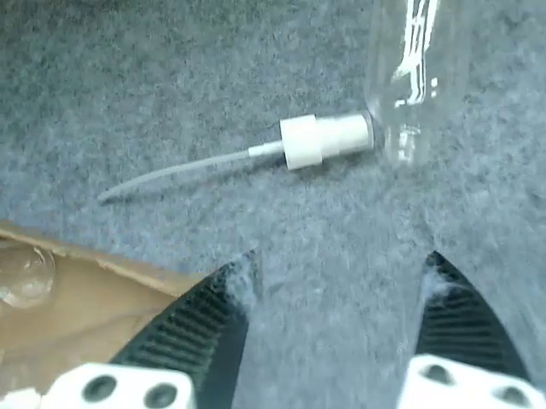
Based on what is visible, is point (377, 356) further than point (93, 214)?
No

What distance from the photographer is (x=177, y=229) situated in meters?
0.20

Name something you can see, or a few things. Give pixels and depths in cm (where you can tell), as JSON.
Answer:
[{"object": "clear bottle", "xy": [414, 68]}, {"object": "box", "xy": [77, 297], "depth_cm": 21.0}]

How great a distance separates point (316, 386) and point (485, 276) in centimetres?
9.3

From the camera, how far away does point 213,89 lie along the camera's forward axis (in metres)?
0.20

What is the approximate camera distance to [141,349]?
0.281ft

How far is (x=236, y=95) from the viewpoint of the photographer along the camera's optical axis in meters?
0.20

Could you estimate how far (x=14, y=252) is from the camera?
213 millimetres

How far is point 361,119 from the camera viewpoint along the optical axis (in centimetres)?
17.5

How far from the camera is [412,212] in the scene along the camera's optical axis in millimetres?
181

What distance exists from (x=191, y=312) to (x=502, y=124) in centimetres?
16.0

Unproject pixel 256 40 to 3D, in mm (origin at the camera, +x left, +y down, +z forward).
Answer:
(8, -84, 200)

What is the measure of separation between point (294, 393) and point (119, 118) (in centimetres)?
16.9

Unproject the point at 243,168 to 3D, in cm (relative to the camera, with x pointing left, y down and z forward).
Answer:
(1.5, -1.8, 19.8)

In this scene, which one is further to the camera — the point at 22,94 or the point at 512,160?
the point at 22,94

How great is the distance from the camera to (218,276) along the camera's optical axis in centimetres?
11.5

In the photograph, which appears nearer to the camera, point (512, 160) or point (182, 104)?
point (512, 160)

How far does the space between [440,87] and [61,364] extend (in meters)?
0.24
